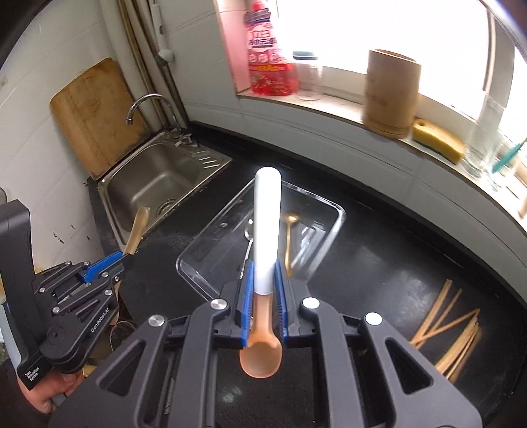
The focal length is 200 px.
From one end to the other, the white handle at (267, 181) is roughly 8.7 cm.
A gripper closing on the white handle at (267, 181) needs an opening of about 1.6 cm.
Measured point to point, the bright sunlit windowsill at (348, 113) and the white handle at (267, 181) are 29.3 cm apart.
When the bright sunlit windowsill at (348, 113) and the white handle at (267, 181) are compared by camera distance, the farther is the bright sunlit windowsill.
